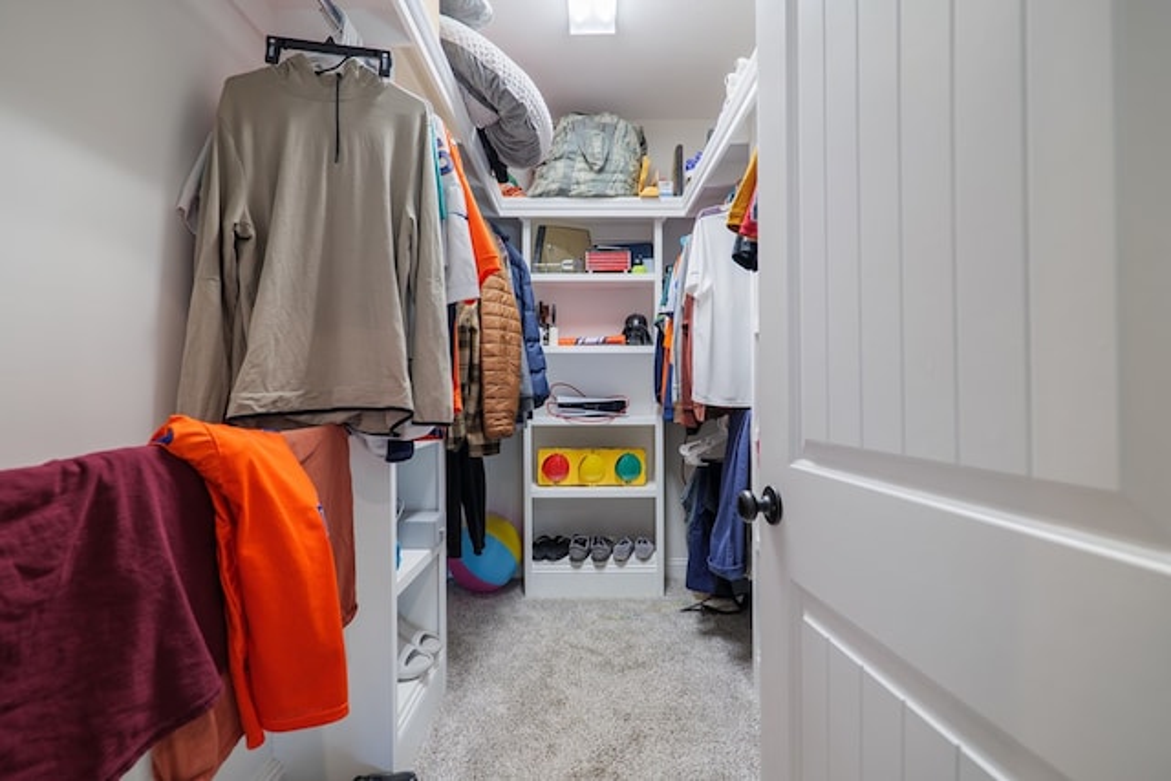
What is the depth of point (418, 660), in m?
1.344
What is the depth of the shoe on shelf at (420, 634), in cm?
145.3
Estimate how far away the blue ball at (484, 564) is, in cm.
219.7
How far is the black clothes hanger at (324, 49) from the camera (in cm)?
97.1
